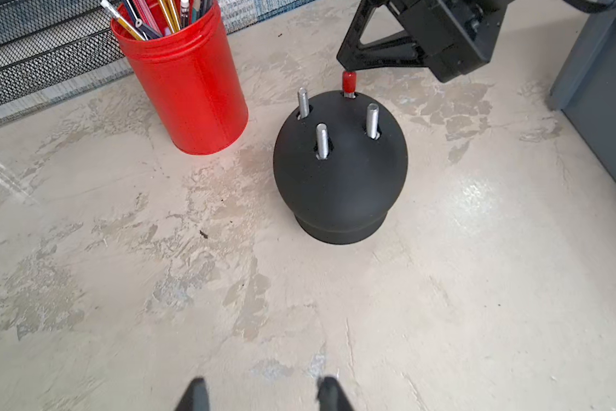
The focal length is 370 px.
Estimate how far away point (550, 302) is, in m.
0.293
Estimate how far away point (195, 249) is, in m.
0.378
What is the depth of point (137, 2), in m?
0.371
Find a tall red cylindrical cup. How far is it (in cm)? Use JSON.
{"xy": [183, 64], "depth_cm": 35.0}
